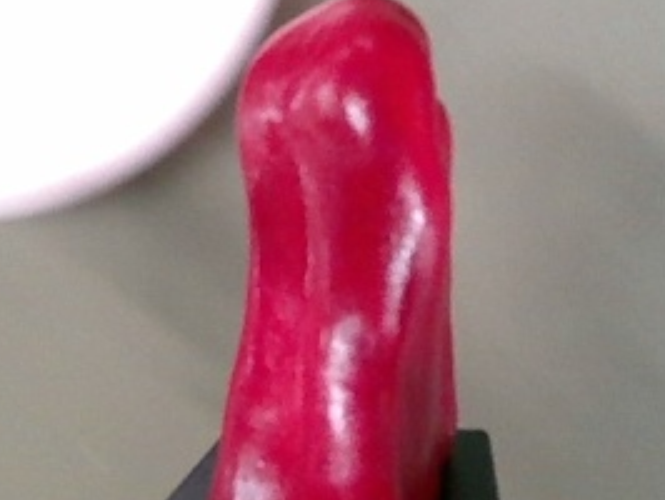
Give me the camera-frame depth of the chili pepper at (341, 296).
114 millimeters
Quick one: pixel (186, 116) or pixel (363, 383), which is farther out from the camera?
pixel (186, 116)
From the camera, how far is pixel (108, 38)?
256 millimeters
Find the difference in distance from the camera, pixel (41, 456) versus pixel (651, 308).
58 millimeters
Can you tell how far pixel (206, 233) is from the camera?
281 millimeters
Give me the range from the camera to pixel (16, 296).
301 millimeters
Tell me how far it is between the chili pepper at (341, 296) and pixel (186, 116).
144 millimeters
